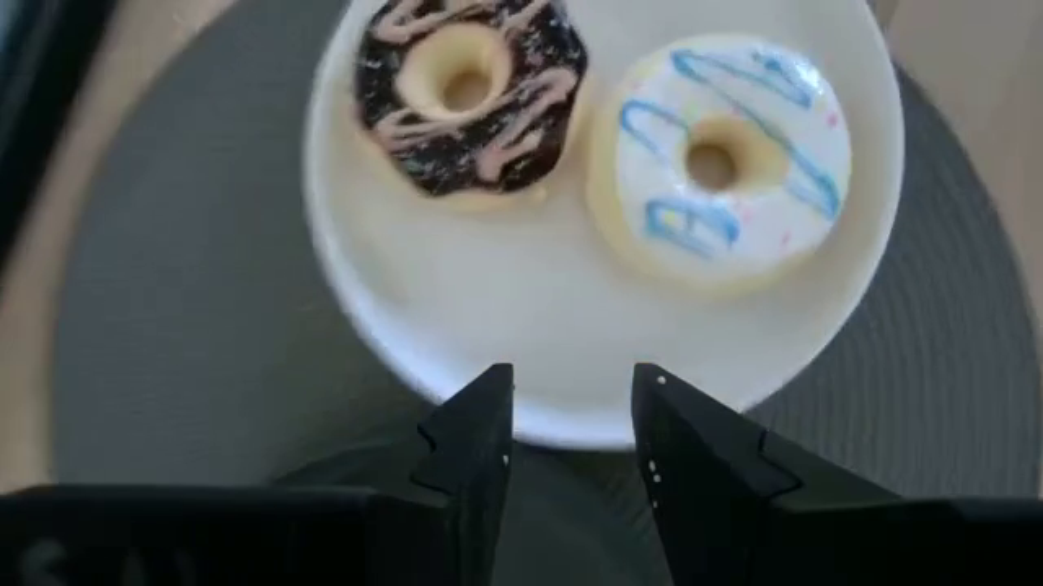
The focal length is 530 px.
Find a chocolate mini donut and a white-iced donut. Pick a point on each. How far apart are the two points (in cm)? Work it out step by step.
Chocolate mini donut: pixel (483, 148), depth ≈ 16.5 cm
White-iced donut: pixel (726, 91), depth ≈ 15.5 cm
Offset across the image ≈ 7.4 cm
Depth offset = 16.5 - 15.5 = 1.0 cm
Straight-line distance = sqrt(offset across the image^2 + depth offset^2) = sqrt(7.4^2 + 1.0^2) = 7.5 cm
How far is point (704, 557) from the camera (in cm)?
7.4
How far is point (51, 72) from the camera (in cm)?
20.2
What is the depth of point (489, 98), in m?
0.170
